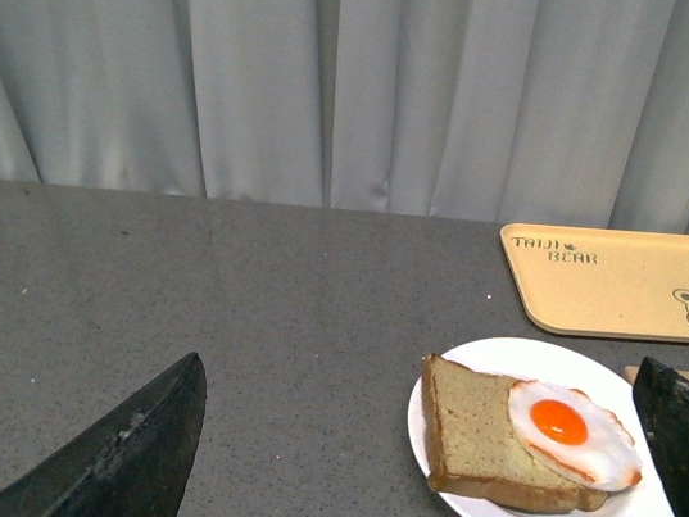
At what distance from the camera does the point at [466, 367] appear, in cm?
Around 41.4 cm.
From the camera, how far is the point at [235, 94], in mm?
It's roughly 675 mm from the lens.
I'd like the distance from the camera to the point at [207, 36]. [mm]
Depth: 640 mm.
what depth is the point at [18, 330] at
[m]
About 0.501 m.
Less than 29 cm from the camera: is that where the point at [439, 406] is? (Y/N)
N.
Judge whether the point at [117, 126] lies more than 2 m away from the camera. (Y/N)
N.
